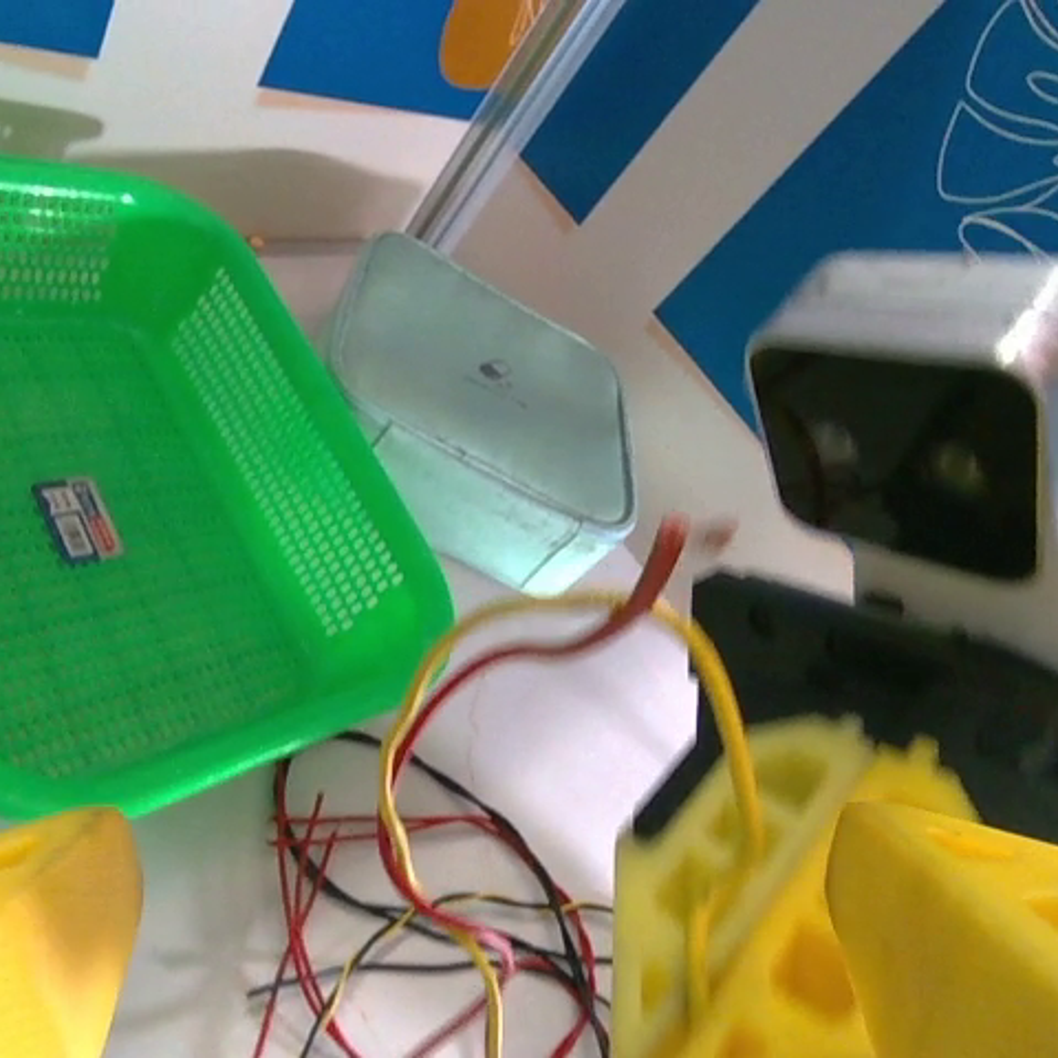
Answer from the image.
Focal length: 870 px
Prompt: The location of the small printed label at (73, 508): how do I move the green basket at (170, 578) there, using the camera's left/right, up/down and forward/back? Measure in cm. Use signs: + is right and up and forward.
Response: -5.1, 4.0, -1.1

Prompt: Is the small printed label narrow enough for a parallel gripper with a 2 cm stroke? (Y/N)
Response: N

